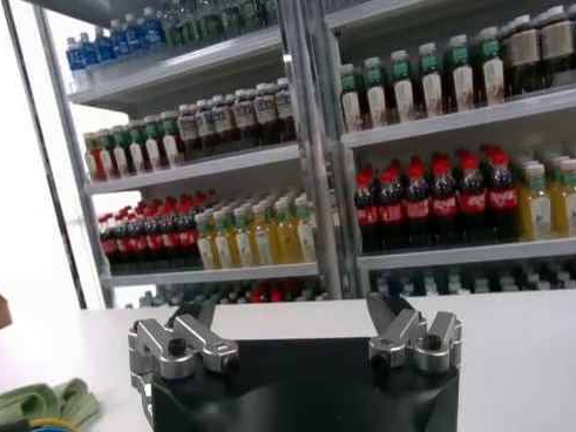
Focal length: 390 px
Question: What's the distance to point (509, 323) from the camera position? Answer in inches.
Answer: About 20 in from the camera.

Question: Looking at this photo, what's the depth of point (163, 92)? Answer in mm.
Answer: It's roughly 1577 mm from the lens.

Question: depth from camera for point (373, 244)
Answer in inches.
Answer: Somewhere near 45 in.

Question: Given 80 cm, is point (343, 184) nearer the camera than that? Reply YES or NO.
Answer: NO

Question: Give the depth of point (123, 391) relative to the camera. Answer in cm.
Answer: Its depth is about 52 cm.

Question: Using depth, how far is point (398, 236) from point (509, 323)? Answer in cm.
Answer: That's roughly 60 cm.

